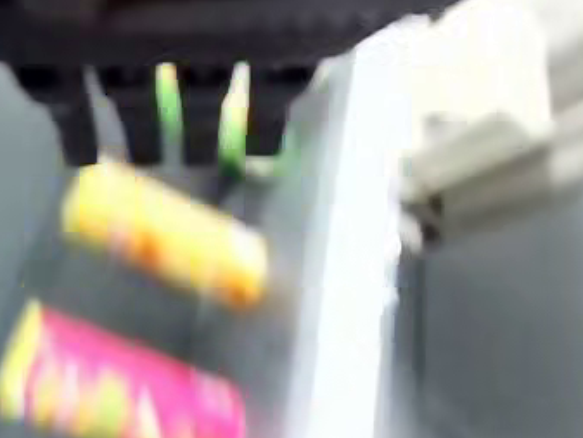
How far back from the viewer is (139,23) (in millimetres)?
64

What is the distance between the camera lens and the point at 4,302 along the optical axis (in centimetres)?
45.7

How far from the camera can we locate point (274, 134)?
119mm

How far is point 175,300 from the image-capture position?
55.1 centimetres

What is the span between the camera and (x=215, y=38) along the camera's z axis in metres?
0.070

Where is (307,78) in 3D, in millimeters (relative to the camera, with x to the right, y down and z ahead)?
(3, -27, 102)

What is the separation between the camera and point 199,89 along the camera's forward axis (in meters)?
0.100

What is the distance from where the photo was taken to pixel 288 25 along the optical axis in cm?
6.7

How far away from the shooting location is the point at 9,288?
1.515 feet

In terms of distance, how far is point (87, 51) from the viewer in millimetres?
71
